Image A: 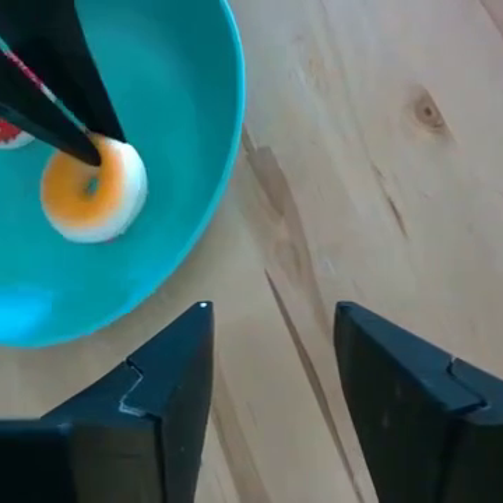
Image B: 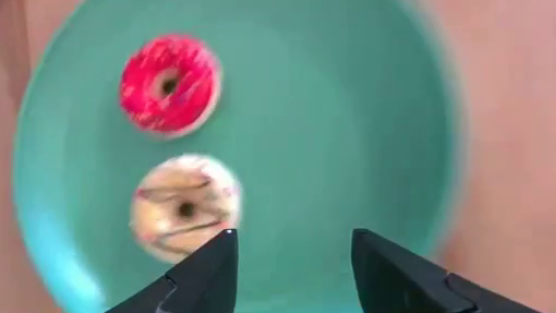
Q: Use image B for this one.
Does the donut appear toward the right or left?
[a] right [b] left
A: b
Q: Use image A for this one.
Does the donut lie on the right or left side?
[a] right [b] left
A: b
